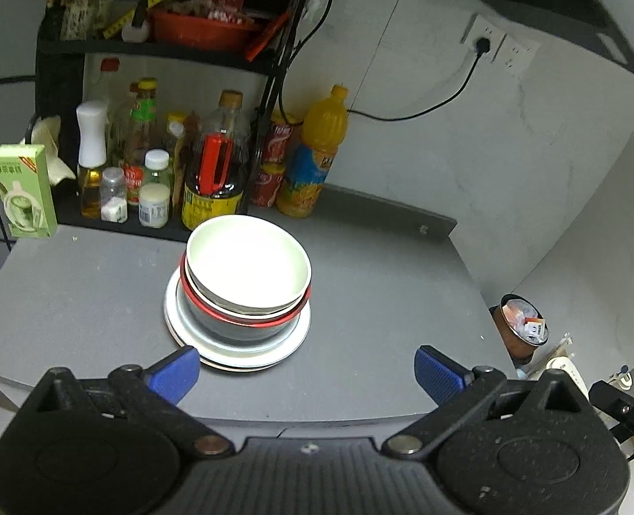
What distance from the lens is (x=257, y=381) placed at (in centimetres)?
38.9

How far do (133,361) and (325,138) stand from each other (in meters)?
0.47

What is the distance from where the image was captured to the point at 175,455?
0.163 ft

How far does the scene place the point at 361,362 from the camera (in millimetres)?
468

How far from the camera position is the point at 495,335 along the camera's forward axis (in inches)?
24.67

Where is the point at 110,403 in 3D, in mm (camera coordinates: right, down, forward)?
(-60, 43, 75)

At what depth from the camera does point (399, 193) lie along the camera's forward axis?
767mm

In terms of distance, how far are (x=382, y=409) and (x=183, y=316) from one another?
295 millimetres

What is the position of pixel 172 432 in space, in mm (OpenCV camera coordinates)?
(-31, 38, 59)

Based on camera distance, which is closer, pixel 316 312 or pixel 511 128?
pixel 316 312

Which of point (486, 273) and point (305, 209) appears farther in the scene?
point (486, 273)

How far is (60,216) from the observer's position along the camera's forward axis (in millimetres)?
433

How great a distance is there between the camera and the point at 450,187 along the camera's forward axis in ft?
2.53

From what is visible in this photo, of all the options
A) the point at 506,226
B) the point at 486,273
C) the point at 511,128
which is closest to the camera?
the point at 511,128

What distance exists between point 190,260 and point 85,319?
19.4 centimetres

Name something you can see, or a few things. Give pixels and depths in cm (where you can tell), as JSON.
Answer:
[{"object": "black rack", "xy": [157, 54], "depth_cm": 32.7}, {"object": "grey counter", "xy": [378, 284], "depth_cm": 61.2}, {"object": "green carton", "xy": [24, 191]}, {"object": "white bowl", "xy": [248, 265], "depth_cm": 37.6}, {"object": "orange juice bottle", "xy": [314, 156], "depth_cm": 57.2}]

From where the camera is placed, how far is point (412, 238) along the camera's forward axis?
78.5 cm

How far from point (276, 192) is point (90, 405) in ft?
2.01
